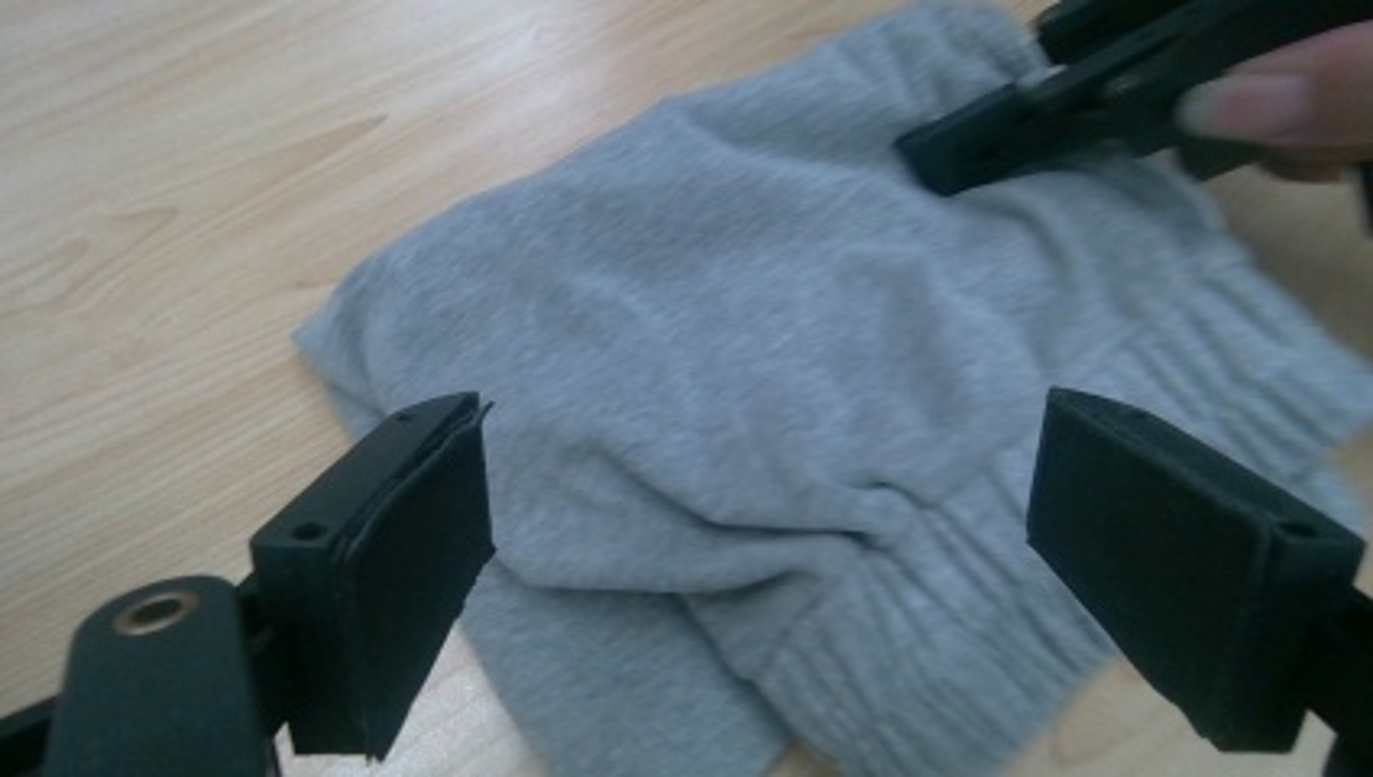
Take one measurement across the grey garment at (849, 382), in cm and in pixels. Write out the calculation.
Actual size ≈ 19.3 cm
Edges: (687, 97), (1045, 724)
Apparent size = √((1045 − 687)² + (724 − 97)²) = 722 px
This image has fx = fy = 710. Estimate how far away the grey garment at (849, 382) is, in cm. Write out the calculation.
Distance from the camera = focal length × actual size / apparent size = 710 × 19.3 / 722 = 19.0 cm
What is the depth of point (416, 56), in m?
0.261
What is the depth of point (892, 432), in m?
0.178
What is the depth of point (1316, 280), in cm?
24.0
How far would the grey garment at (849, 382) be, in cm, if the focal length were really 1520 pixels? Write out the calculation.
Distance from the camera = focal length × actual size / apparent size = 1520 × 19.3 / 722 = 40.6 cm
